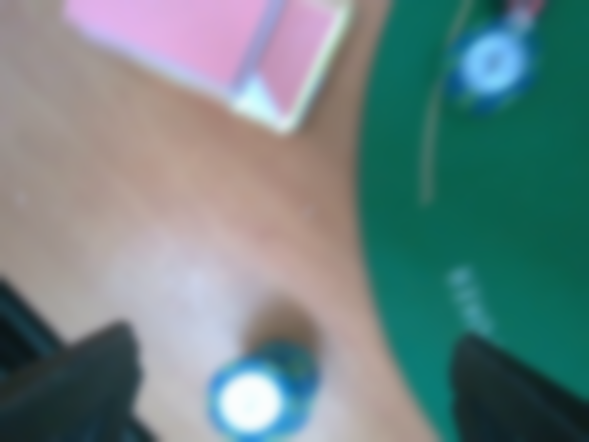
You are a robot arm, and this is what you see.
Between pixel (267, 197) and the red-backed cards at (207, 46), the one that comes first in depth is the red-backed cards at (207, 46).
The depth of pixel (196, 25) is 0.161m.
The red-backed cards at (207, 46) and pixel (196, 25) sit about 0.011m from each other.
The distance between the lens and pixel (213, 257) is 0.198m.
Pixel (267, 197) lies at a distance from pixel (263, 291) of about 0.051m.
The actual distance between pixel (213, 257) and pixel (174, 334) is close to 0.050m.
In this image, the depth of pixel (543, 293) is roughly 0.186m.
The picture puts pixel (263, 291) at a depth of 0.197m.
